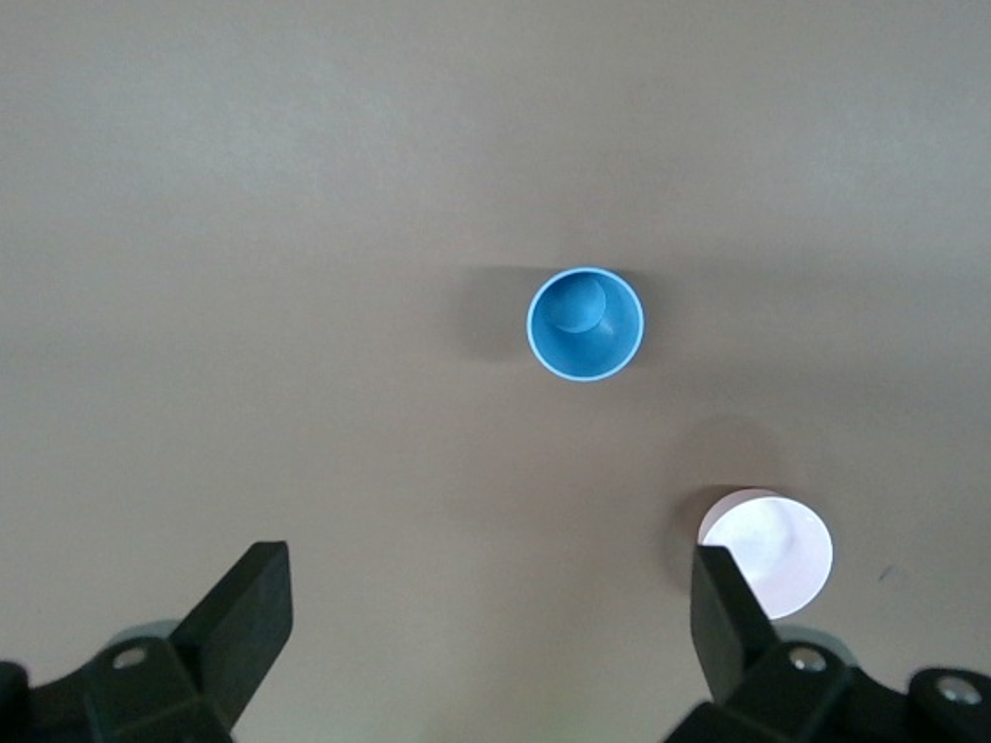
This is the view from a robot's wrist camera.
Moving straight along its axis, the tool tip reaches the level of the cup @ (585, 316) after 43.7cm.
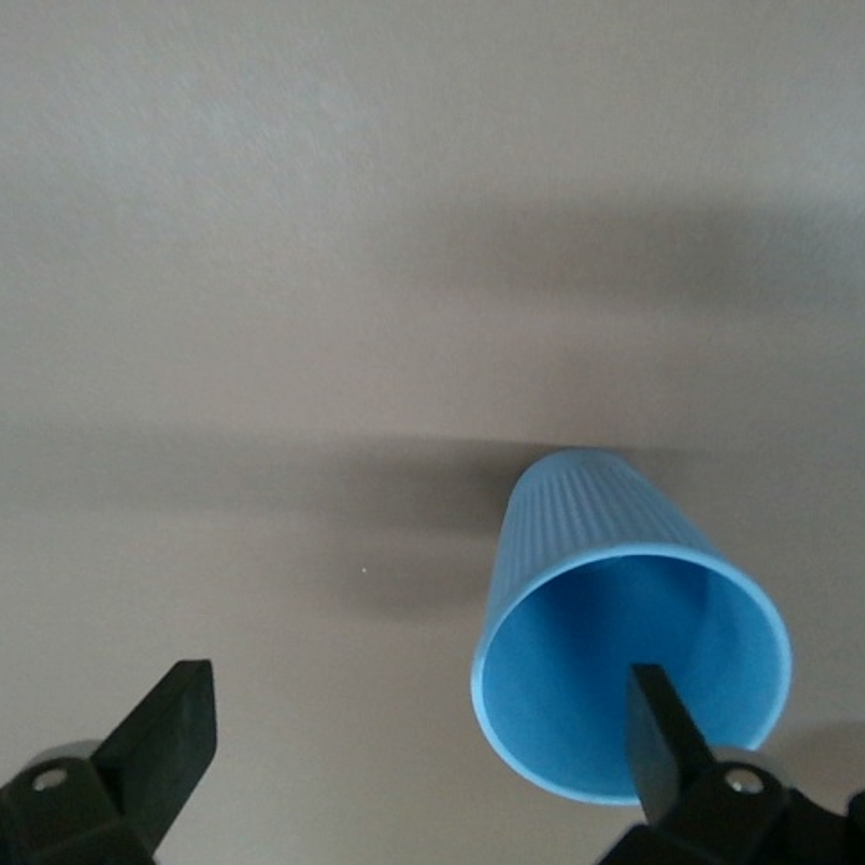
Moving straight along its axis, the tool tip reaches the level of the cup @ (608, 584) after 11.1cm.
